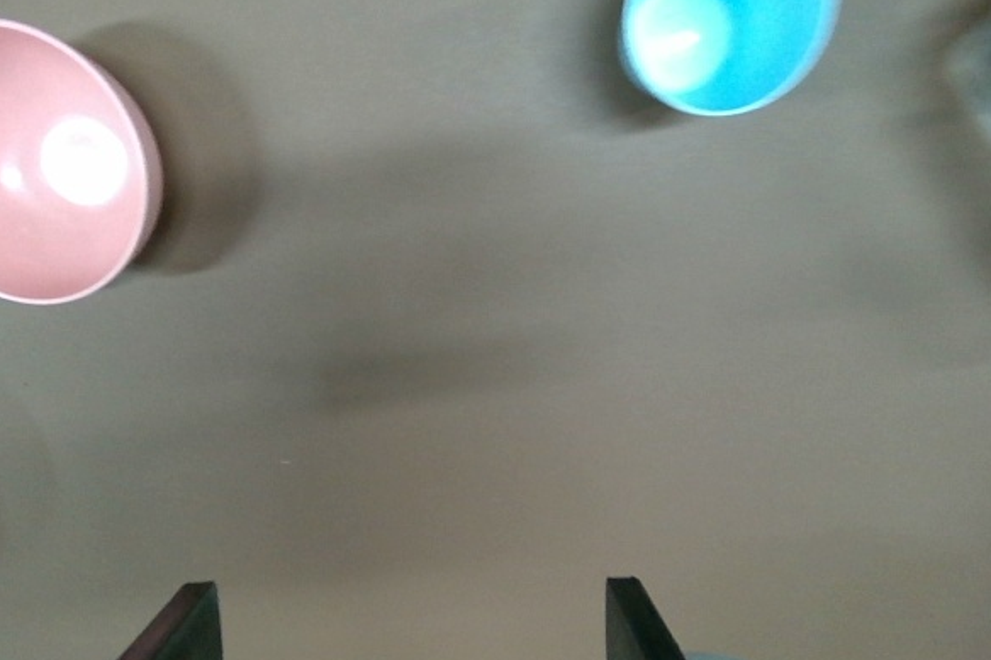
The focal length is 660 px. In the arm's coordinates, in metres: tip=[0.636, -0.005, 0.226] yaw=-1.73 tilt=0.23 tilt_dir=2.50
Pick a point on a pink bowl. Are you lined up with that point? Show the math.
Pink bowl: pixel (38, 185)
Where the gripper would land: (478, 328)
Error right in the image ≈ -0.243 m
Error up in the image ≈ 0.083 m
Image right, in the arm's axes = (cos(yaw), sin(yaw)) = (cos(-1.73), sin(-1.73)) = (-0.159, -0.987)
Image up, in the arm's axes = (-sin(yaw), cos(yaw)) = (0.987, -0.159)
Move = error right * image right + error up * image up = -0.243 * (-0.159, -0.987) + 0.083 * (0.987, -0.159) = (0.121, 0.227) m
New position = tip + move = (0.636, -0.005) + (0.121, 0.227) = (0.757, 0.222) m
Length of the move = sqrt(0.121^2 + 0.227^2) = 0.257 m
Lined up (within 0.02 m)? 0.257 >= 0.02, so no
